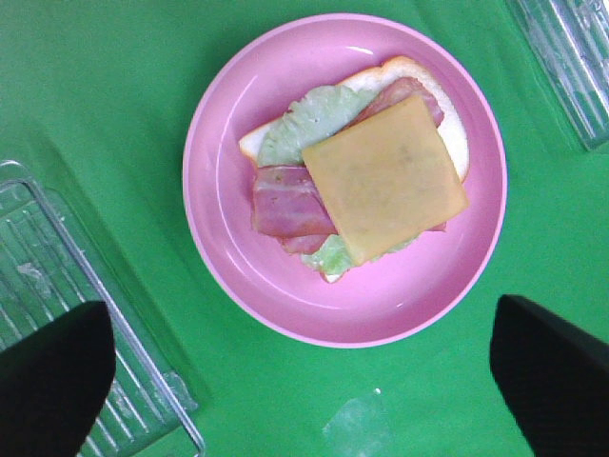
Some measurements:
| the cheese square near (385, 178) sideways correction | 5.5 centimeters to the right |
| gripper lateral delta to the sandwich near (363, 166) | 4.0 centimeters to the right |
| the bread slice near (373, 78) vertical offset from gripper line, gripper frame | 4.3 centimeters up |
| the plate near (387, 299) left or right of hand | right |
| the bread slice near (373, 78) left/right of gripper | right |
